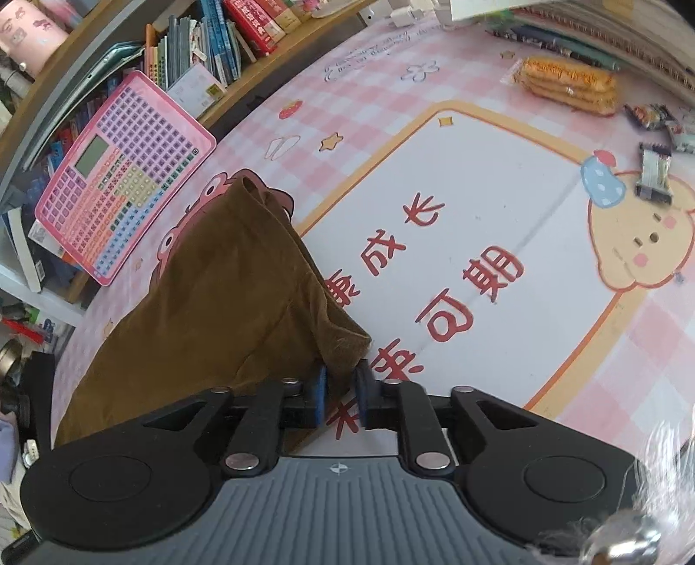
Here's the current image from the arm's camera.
> Give me the direct distance from the surface at <148, 54> to the surface at <99, 185>. (in millimeters)
Approx. 236 millimetres.
> Along the viewing direction, how far away is the surface at <466, 311>? (in millimeters)
Approx. 155 millimetres.
> Give a pixel on the pink keypad toy, and its distance along the optical axis in millimeters.
<121, 173>, 407 millimetres
